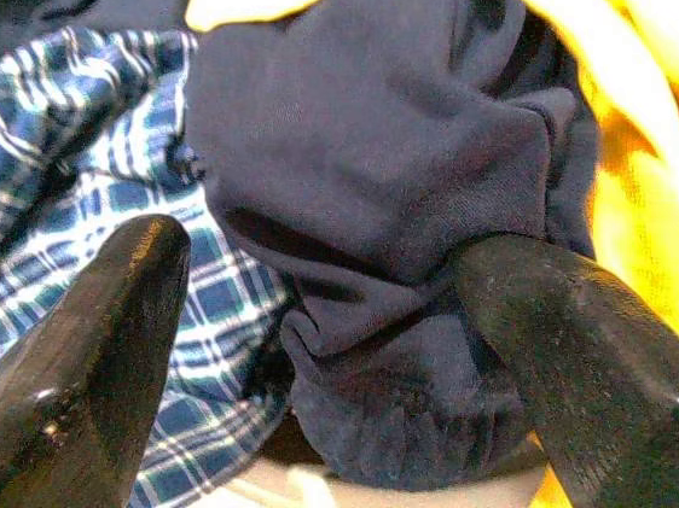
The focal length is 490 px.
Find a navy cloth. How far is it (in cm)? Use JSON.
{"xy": [395, 122], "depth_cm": 10.3}
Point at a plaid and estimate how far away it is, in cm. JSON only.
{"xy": [15, 179], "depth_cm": 17.5}
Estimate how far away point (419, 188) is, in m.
0.099
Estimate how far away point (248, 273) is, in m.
0.152
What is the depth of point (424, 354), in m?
0.126
